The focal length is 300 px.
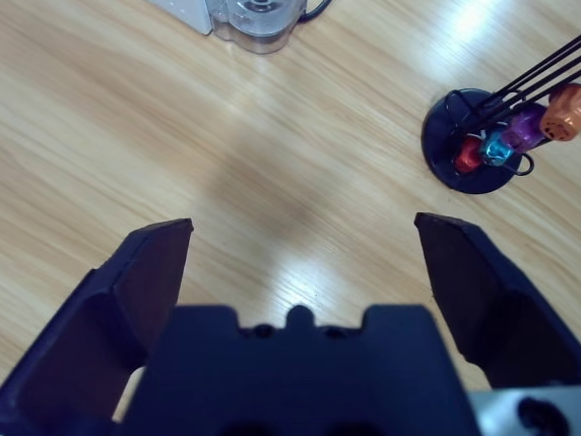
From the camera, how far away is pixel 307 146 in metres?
0.31

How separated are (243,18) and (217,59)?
1.98 inches

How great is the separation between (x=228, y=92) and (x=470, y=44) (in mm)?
270

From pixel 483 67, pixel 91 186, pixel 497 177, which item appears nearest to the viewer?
pixel 91 186

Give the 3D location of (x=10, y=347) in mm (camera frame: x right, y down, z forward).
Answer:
(-255, 117, 267)

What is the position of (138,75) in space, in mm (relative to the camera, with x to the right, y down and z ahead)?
(-145, -136, 299)

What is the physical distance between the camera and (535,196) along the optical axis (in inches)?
12.77

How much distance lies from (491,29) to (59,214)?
48.6 cm

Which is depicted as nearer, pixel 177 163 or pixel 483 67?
pixel 177 163

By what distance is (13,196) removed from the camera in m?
0.28

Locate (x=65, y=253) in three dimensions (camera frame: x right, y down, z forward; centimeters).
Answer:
(-20.6, 3.3, 27.9)

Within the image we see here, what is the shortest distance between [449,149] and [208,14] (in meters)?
0.26

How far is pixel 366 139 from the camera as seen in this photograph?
1.029 feet

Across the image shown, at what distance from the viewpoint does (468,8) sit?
33.8 centimetres

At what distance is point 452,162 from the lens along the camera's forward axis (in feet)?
0.97

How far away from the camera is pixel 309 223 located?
30.0cm

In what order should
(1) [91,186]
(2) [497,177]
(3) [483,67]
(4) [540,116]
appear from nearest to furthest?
1. (4) [540,116]
2. (1) [91,186]
3. (2) [497,177]
4. (3) [483,67]

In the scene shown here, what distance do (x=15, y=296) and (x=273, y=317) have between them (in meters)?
0.23

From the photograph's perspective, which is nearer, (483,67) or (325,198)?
(325,198)

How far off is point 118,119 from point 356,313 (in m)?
0.30

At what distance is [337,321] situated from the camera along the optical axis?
29.4cm

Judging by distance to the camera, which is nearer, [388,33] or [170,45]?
[170,45]

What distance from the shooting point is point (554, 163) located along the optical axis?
0.33 metres
